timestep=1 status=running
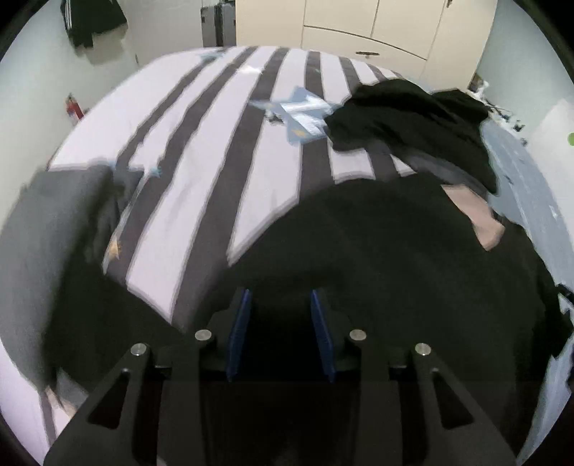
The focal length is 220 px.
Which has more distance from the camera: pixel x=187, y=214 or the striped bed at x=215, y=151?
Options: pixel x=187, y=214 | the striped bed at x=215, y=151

the striped bed at x=215, y=151

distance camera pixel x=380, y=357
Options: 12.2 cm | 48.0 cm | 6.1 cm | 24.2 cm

6.1 cm

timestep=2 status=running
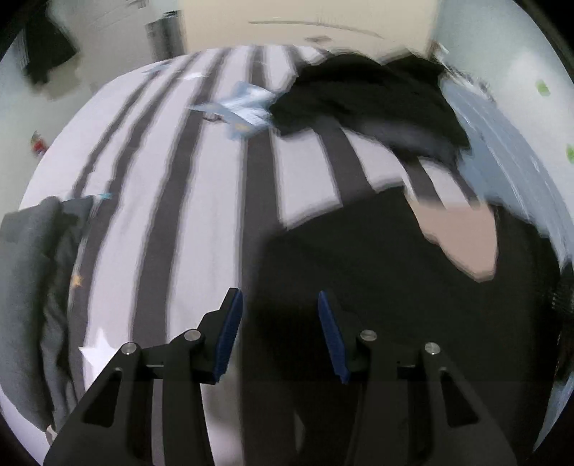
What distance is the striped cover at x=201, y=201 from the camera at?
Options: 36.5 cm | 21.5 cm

21.5 cm

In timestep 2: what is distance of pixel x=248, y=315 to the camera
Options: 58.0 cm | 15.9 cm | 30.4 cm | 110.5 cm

15.9 cm

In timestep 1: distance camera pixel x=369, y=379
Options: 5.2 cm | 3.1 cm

5.2 cm

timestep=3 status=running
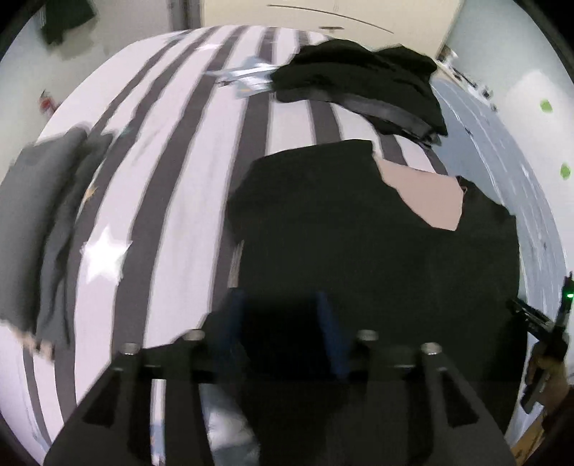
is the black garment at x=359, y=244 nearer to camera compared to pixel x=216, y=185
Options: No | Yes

Yes

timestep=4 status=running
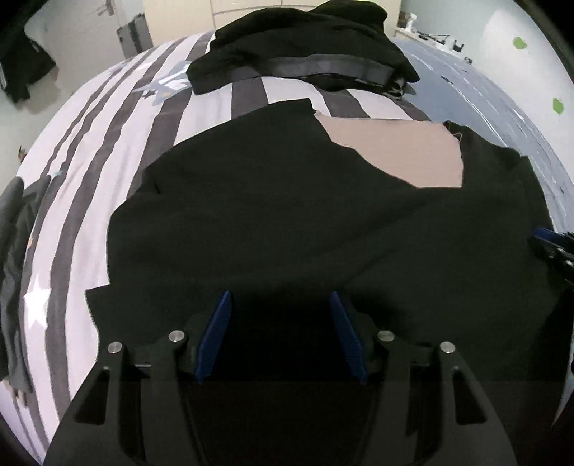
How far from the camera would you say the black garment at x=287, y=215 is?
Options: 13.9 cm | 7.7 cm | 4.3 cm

13.9 cm

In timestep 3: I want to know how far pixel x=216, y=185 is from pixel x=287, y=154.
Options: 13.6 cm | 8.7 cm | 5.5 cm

8.7 cm

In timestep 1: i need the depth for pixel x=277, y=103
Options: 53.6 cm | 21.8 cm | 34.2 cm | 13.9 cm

34.2 cm

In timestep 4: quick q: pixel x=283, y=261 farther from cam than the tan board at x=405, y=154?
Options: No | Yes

No

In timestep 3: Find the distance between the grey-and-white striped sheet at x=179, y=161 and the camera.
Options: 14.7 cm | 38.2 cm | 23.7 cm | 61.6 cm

23.7 cm

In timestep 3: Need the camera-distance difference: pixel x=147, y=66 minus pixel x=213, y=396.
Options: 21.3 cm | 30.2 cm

21.3 cm

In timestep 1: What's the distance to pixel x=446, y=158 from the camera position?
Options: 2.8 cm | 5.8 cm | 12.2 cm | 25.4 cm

25.4 cm

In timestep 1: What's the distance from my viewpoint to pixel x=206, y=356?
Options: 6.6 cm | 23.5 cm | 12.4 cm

6.6 cm

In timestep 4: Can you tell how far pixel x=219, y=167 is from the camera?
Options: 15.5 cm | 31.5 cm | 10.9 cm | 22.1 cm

15.5 cm

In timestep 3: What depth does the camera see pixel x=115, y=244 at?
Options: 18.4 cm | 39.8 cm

18.4 cm

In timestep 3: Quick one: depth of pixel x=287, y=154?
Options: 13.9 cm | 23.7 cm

23.7 cm

